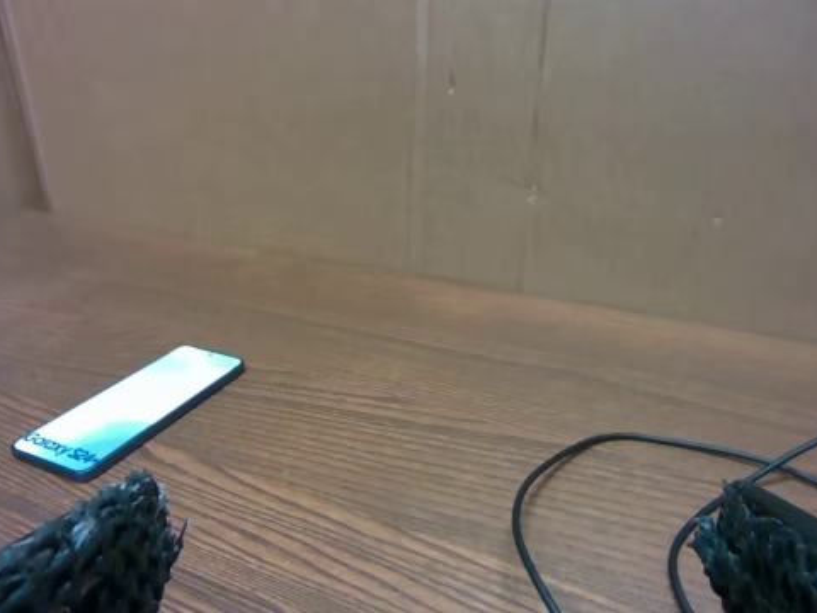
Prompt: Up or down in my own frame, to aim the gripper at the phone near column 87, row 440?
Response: Down

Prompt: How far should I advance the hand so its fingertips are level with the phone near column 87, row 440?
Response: 24.3 centimeters

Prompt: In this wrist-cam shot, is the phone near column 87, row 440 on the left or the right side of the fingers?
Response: Left

